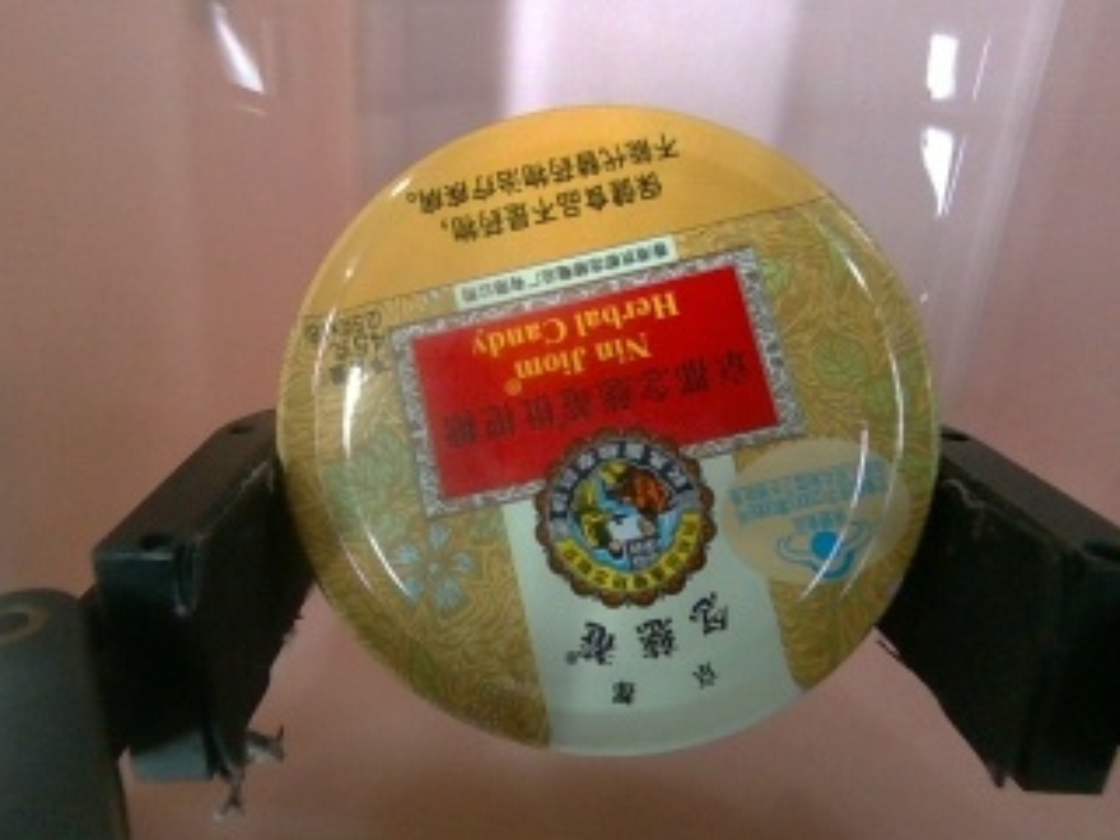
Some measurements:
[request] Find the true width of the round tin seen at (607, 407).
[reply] approx. 6.9 centimetres
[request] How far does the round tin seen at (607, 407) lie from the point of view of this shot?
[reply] approx. 7.9 centimetres
